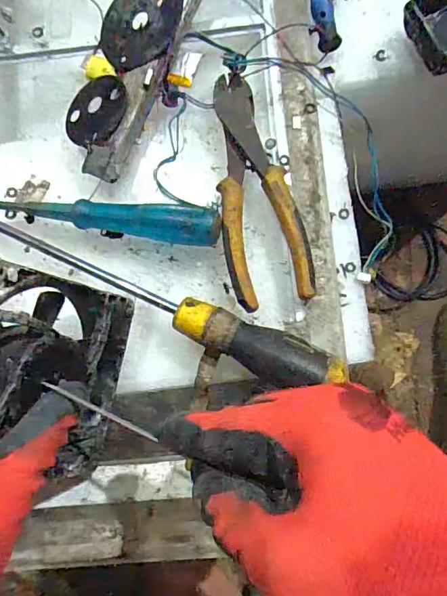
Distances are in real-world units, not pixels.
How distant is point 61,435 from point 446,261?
0.530 meters

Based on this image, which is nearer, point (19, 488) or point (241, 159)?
point (19, 488)

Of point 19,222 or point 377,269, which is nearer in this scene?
point 19,222

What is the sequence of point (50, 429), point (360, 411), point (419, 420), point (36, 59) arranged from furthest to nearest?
1. point (419, 420)
2. point (36, 59)
3. point (50, 429)
4. point (360, 411)

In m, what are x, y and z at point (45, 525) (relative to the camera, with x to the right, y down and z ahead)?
(-0.124, 0.158, 0.318)

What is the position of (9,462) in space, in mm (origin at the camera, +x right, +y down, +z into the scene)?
(-101, 78, 217)

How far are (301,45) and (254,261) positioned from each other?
0.175m

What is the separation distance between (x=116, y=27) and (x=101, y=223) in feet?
0.502

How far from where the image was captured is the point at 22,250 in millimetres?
345

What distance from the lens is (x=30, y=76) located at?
0.363m

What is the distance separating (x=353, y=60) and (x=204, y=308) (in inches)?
9.12

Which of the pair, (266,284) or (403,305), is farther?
(403,305)

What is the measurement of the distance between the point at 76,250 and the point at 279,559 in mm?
263

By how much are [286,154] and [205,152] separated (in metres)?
0.061

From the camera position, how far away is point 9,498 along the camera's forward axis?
21.1 cm

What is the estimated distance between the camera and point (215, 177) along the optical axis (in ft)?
1.135

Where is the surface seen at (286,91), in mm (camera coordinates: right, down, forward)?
(48, -157, 347)

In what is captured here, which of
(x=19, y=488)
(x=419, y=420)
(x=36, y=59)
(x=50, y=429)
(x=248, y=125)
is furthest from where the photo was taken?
(x=419, y=420)

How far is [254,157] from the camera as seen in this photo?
12.98 inches

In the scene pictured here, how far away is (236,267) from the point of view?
1.034ft

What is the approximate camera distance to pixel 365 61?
0.358m

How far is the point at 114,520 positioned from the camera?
0.318 metres

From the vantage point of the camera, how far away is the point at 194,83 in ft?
1.138
